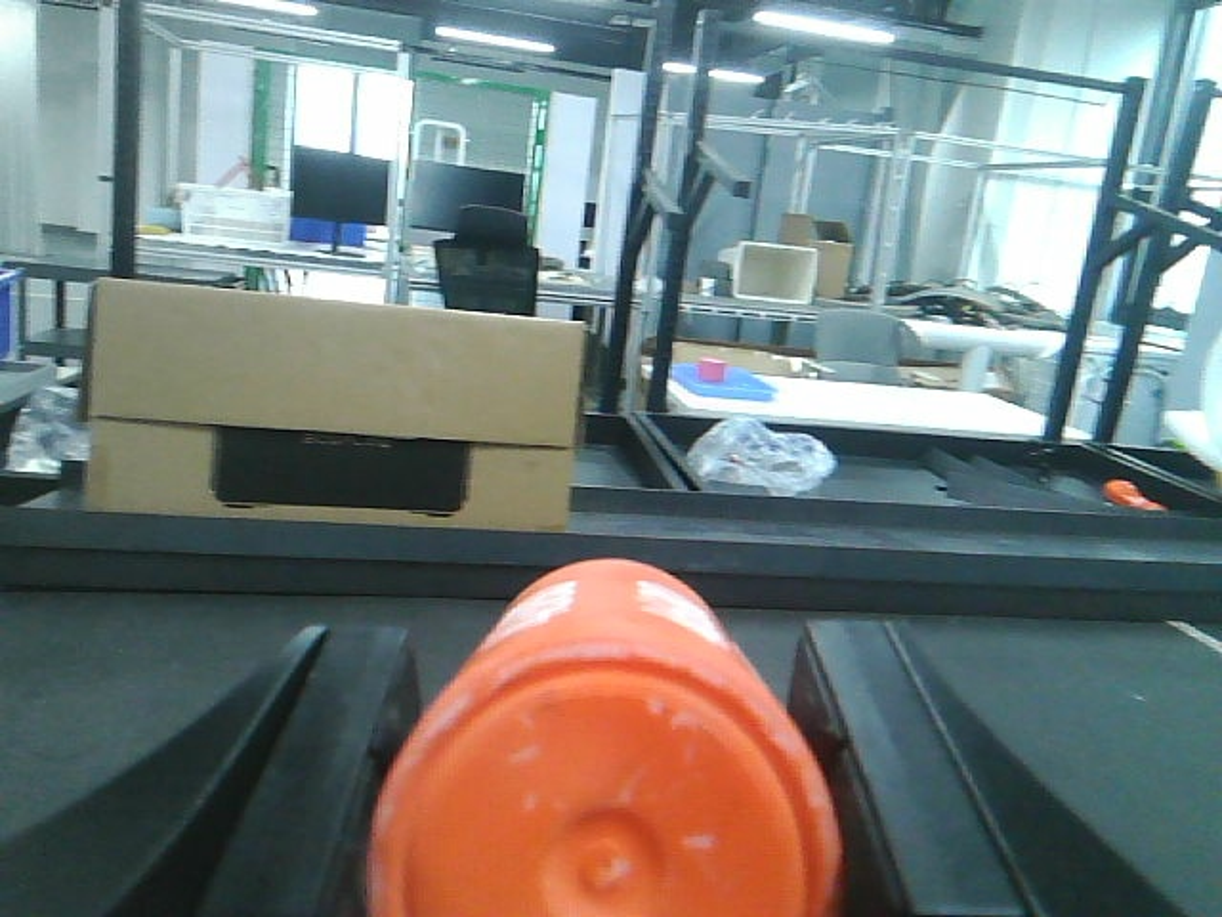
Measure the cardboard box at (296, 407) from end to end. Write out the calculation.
True size ≈ 46.0 cm
Opposite edges: (88, 393), (576, 428)
Size in the image = √((576 − 88)² + (428 − 393)²) = 489 px
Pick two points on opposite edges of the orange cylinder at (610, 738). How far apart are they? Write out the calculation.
True size ≈ 3.6 cm
Opposite edges: (409, 738), (800, 738)
Size in the image = 800 − 409 = 391 px
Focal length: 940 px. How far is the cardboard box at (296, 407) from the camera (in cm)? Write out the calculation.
Distance = focal length × true size ÷ size in the image = 940 × 46.0 ÷ 489 = 88.4 cm
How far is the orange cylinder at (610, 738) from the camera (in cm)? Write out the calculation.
Distance = focal length × true size ÷ size in the image = 940 × 3.6 ÷ 391 = 8.7 cm
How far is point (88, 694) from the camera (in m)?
0.742
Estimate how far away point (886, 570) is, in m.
1.043
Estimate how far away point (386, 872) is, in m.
0.084
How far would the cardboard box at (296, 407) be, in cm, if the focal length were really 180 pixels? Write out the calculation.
Distance = focal length × true size ÷ size in the image = 180 × 46.0 ÷ 489 = 16.9 cm
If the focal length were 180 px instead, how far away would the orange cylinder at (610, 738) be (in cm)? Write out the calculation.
Distance = focal length × true size ÷ size in the image = 180 × 3.6 ÷ 391 = 1.7 cm
